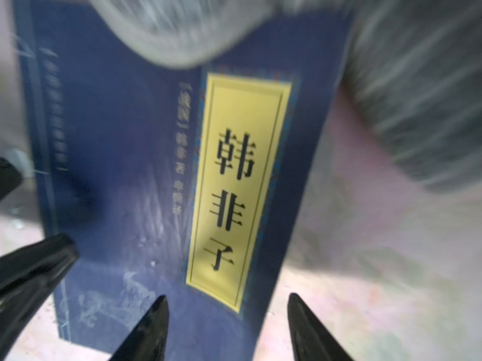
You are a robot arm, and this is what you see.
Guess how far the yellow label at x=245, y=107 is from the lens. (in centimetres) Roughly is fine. approximately 8 cm
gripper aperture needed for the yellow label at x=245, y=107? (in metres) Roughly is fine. approximately 0.03 m
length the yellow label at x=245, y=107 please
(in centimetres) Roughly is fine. approximately 11 cm
